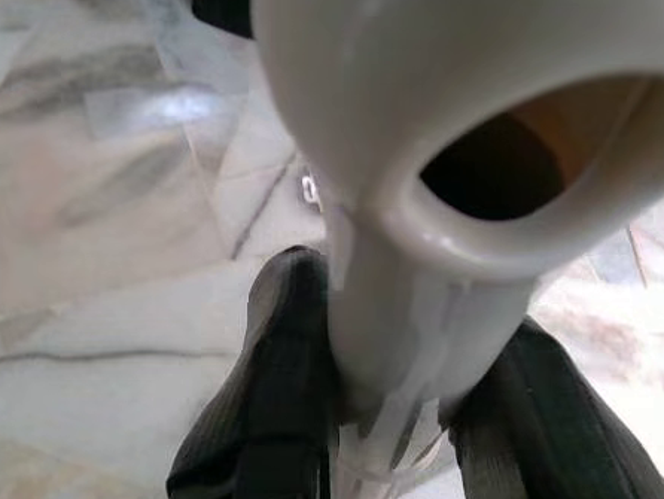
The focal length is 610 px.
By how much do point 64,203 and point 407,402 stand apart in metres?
0.868

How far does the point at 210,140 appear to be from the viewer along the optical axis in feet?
3.081

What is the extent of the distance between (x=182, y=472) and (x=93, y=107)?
94.2cm

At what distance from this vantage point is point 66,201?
2.793 ft

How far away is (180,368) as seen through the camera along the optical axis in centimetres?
79.6

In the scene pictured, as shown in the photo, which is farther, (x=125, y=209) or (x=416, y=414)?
(x=125, y=209)

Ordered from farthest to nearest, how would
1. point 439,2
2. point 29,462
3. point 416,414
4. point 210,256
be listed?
point 210,256 > point 29,462 > point 416,414 > point 439,2

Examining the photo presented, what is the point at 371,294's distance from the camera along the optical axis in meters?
0.061

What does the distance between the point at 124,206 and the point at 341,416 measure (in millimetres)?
840

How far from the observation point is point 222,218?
2.921ft

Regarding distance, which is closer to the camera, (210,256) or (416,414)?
(416,414)

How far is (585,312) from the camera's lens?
0.989m

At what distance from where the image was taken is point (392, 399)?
0.073 metres

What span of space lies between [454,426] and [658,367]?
1060mm

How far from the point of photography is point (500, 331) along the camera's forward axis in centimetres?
6.4

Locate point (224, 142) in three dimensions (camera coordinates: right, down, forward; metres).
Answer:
(-0.166, -0.164, 0.944)

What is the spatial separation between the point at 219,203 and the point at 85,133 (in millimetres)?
216

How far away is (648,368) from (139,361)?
2.611 feet

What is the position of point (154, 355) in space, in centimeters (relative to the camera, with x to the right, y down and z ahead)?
(-23.3, 13.8, 79.6)

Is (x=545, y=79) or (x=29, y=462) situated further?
(x=29, y=462)

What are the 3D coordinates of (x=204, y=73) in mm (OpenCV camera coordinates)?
(-203, -279, 987)

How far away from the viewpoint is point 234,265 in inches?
34.07

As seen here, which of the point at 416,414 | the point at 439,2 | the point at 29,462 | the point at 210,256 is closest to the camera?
the point at 439,2
